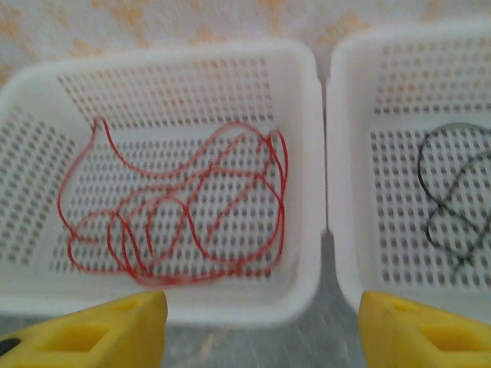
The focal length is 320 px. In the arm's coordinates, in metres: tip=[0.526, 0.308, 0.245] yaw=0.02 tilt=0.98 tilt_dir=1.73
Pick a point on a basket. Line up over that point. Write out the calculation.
Basket: pixel (163, 100)
Going straight down, the gripper lands at: (310, 344)
Error right in the picture ≈ -0.154 m
Error up in the picture ≈ 0.261 m
Picture right, in the arm's axes = (cos(yaw), sin(yaw)) = (cos(0.02), sin(0.02)) = (1.000, 0.020)
Picture up, in the arm's axes = (-sin(yaw), cos(yaw)) = (-0.020, 1.000)
Move = error right × picture right + error up × picture up = -0.154 × (1.000, 0.020) + 0.261 × (-0.020, 1.000) = (-0.159, 0.258) m
New position = tip + move = (0.526, 0.308) + (-0.159, 0.258) = (0.367, 0.566) m
Length of the move = √((-0.159)² + 0.258²) = 0.303 m
Lined up to begin with (within 0.02 m)? 0.303 ≥ 0.02, so no
